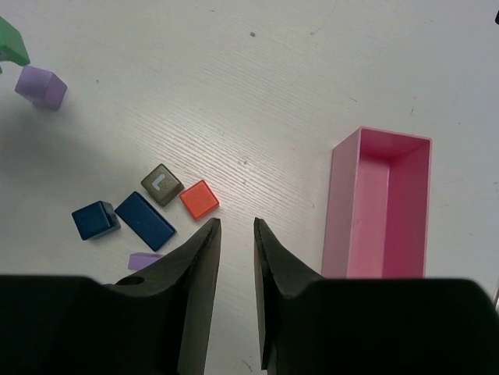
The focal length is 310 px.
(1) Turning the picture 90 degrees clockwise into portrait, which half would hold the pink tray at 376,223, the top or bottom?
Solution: bottom
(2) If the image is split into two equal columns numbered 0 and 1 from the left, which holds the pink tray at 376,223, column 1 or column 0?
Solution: column 1
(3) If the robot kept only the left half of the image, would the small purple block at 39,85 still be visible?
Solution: yes
